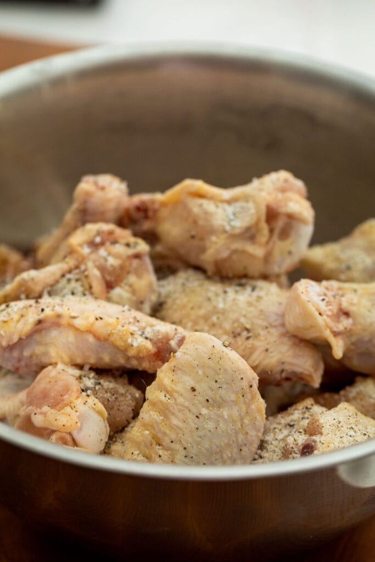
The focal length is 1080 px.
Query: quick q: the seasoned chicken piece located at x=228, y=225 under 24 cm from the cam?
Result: No.
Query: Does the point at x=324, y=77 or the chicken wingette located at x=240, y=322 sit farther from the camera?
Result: The point at x=324, y=77 sits farther back.
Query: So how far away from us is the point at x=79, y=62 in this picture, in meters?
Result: It's about 0.579 m away.
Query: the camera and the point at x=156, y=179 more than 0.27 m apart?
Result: Yes.
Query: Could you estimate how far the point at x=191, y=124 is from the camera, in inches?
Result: 23.8 in.
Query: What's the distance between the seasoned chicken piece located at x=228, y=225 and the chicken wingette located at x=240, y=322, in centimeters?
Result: That's roughly 5.2 cm.
